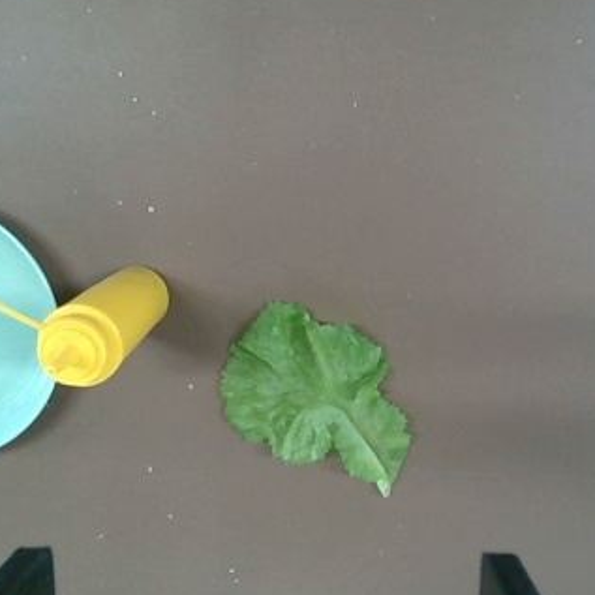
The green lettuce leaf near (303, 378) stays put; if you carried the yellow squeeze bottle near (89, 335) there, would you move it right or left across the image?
right
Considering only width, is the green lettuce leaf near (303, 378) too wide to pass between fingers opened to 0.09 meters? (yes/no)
yes
